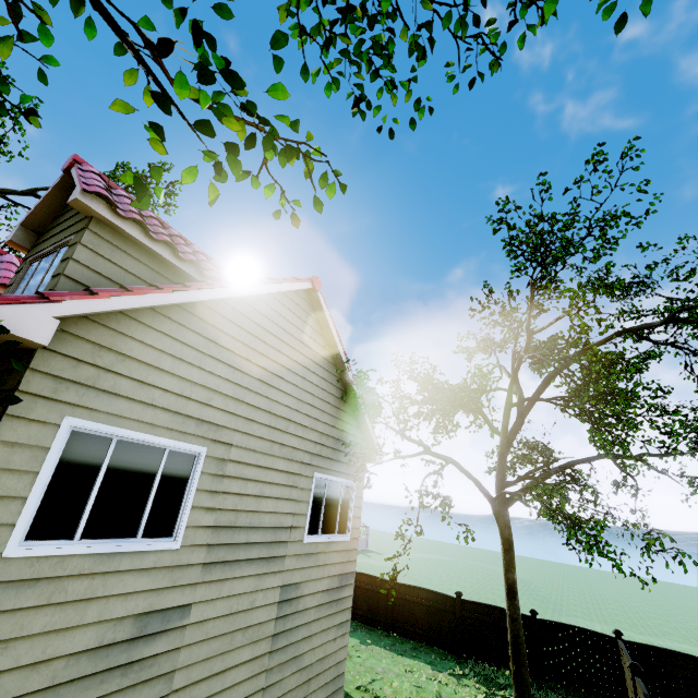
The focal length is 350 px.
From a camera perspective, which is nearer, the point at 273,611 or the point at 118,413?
the point at 118,413

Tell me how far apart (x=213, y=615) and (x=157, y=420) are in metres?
3.16

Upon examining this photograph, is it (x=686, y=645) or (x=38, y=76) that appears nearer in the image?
(x=38, y=76)

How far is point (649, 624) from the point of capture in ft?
79.6

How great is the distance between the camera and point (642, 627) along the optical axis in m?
23.1

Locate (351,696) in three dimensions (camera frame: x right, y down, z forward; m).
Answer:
(0.08, 9.63, 9.67)

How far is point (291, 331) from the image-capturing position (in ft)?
24.9

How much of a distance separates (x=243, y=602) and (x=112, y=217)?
634 cm

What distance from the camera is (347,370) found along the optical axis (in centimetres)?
898

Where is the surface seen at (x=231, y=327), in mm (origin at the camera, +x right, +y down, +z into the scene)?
(-2065, -375, 6148)

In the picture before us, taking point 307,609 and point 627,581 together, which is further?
point 627,581

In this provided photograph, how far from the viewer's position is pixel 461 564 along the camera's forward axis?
38.6m

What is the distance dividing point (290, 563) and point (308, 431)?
8.42 ft

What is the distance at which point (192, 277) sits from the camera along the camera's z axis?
595cm

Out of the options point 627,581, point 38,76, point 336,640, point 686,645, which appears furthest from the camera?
point 627,581

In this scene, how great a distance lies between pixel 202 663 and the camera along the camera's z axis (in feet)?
16.7

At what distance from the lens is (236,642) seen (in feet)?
18.5

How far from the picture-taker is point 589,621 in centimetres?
2212

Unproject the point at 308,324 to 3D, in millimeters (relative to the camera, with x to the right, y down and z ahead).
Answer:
(-955, -573, 8148)

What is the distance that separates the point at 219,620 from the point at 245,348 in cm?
433

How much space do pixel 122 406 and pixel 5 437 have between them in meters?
1.13

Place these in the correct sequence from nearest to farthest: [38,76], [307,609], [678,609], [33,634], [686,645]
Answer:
[38,76]
[33,634]
[307,609]
[686,645]
[678,609]

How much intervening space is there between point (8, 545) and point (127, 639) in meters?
1.94
